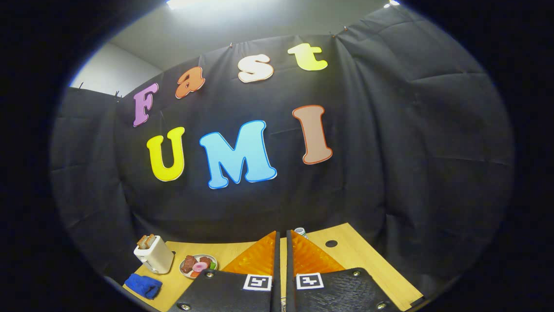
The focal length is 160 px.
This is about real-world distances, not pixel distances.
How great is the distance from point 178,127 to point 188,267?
2.609 ft

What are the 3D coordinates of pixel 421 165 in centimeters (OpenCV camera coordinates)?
(62.3, 2.9, 48.0)

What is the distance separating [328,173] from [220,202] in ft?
1.895

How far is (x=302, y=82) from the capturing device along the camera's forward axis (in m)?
0.779

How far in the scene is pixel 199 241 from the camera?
0.731m

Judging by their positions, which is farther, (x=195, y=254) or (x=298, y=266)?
(x=195, y=254)

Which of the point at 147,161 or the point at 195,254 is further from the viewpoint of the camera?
the point at 147,161

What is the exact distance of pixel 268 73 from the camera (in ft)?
2.619

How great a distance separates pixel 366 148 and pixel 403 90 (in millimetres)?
407

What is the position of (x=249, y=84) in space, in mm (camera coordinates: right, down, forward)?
(-150, -445, 775)

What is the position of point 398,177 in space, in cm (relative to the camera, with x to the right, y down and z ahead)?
(56.7, 10.4, 58.4)

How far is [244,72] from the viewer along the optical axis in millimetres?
796

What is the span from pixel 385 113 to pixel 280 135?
545 mm

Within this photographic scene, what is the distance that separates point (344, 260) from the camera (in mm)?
420

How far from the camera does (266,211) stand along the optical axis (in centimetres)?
75.5

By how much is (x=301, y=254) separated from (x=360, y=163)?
2.443ft

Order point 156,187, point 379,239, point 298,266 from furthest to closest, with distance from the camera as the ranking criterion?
point 156,187 > point 379,239 > point 298,266

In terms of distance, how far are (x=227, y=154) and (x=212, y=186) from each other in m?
0.197

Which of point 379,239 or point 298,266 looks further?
point 379,239

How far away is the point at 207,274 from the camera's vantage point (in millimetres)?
56

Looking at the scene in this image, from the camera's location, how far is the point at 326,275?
56 mm

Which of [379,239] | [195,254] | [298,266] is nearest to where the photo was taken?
[298,266]

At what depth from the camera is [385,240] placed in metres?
0.588
